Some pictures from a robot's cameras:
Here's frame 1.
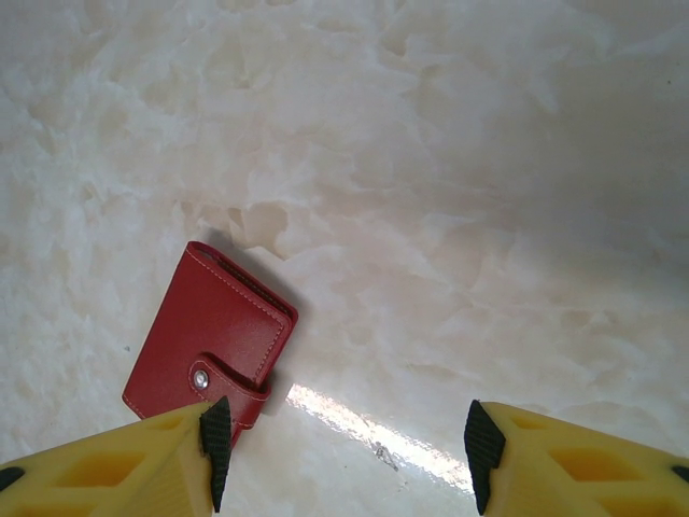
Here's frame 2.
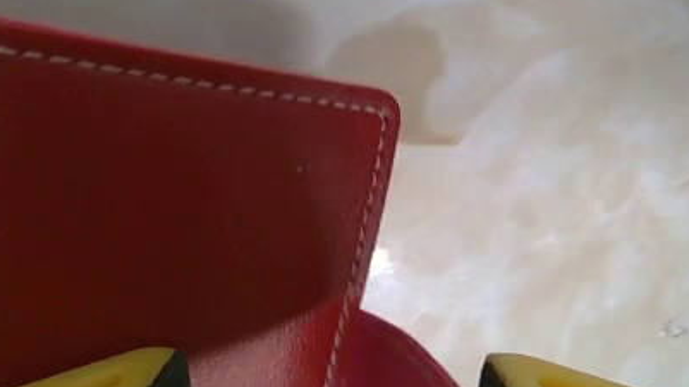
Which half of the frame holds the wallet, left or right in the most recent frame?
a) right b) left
b)
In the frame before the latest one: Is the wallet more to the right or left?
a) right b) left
b)
